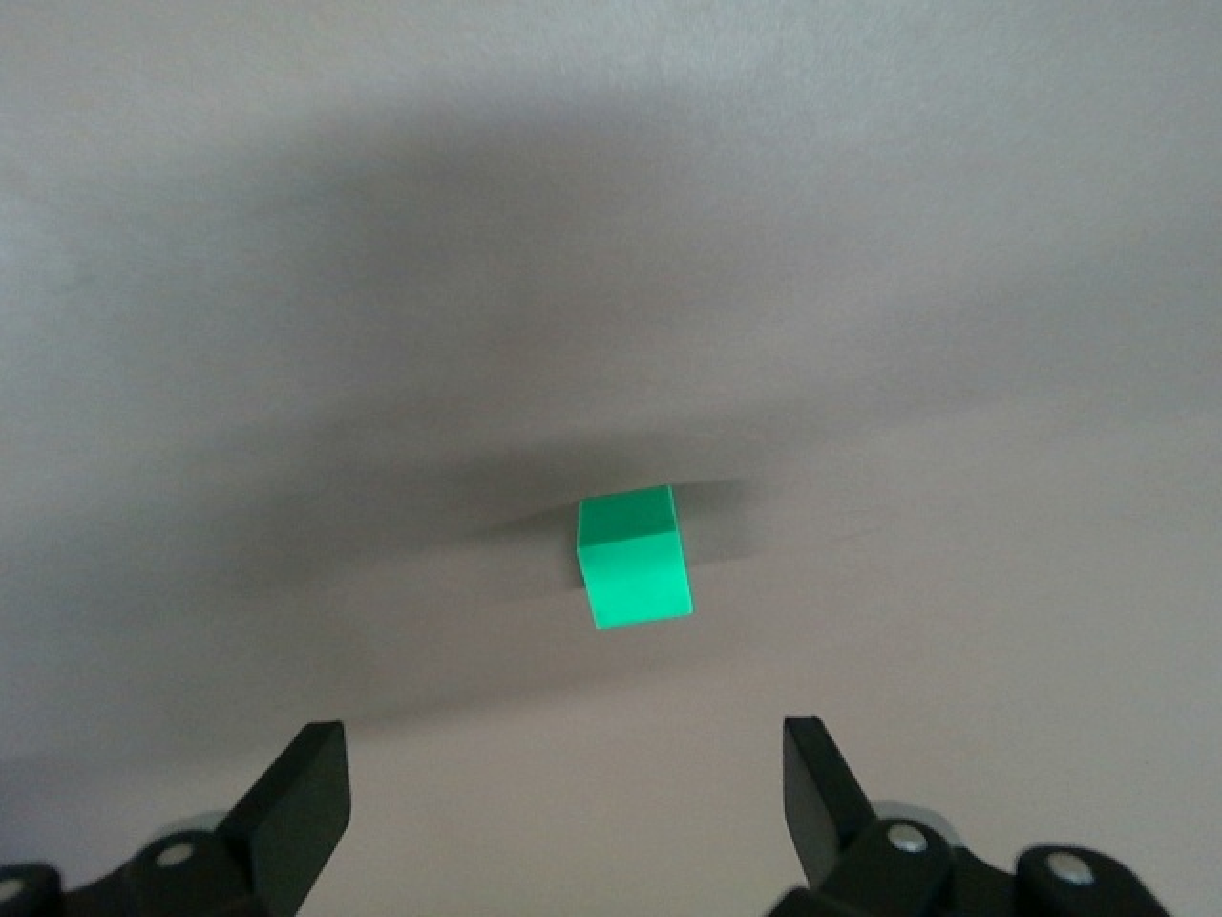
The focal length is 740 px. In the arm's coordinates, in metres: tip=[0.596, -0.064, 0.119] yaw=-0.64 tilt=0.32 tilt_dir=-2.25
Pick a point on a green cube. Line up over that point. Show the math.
Green cube: at (631, 545)
Where the gripper would land: (586, 472)
Error right in the picture ≈ 0.016 m
Error up in the picture ≈ -0.012 m
Picture right, in the arm's axes = (cos(yaw), sin(yaw)) = (cos(-0.64), sin(-0.64)) = (0.802, -0.597)
Picture up, in the arm's axes = (-sin(yaw), cos(yaw)) = (0.597, 0.802)
Move = error right × picture right + error up × picture up = 0.016 × (0.802, -0.597) + (-0.012) × (0.597, 0.802) = (0.006, -0.019) m
New position = tip + move = (0.596, -0.064) + (0.006, -0.019) = (0.602, -0.083) m
Length of the move = √(0.006² + (-0.019)²) = 0.01992 m
Already lined up (within 0.02 m)? 0.01992 < 0.02, so yes
